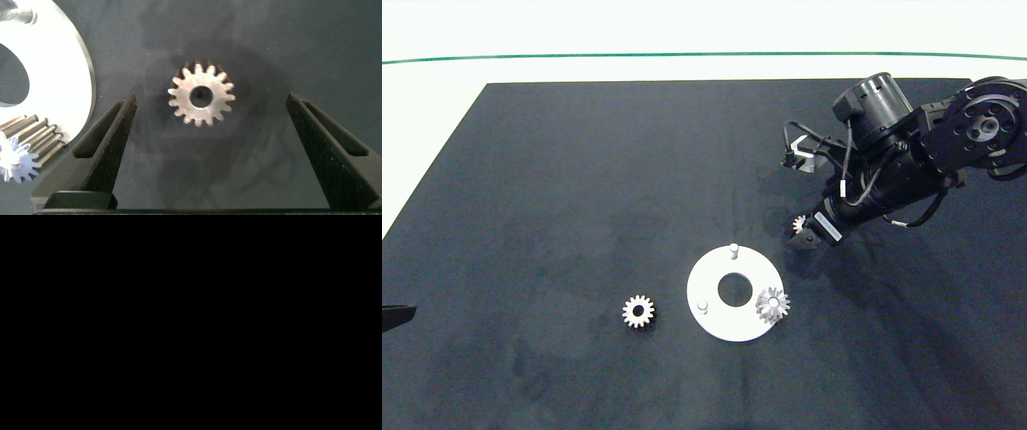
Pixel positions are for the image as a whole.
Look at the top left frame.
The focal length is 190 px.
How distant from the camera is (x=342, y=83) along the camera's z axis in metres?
0.143

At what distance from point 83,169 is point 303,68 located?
147 mm

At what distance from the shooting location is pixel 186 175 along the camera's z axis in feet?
0.581

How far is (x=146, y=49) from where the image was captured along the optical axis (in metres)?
0.135

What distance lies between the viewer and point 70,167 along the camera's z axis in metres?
0.071

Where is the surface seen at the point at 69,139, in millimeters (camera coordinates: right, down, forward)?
(-100, 25, 155)

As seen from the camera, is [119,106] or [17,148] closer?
[119,106]

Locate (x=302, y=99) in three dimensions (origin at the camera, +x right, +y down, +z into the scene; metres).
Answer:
(0.063, -0.005, 0.112)

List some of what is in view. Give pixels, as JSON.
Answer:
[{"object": "loose gear", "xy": [201, 94]}]

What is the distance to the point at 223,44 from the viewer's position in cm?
13.3

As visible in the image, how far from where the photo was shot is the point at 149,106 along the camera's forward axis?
0.152m

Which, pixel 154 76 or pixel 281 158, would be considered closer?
pixel 154 76

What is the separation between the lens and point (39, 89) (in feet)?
0.456

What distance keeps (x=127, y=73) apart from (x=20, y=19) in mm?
71

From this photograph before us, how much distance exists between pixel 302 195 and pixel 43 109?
23.6 cm

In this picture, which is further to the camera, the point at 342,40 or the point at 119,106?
the point at 342,40

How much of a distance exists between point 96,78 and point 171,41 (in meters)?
0.063

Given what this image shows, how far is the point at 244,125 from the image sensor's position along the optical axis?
157 mm
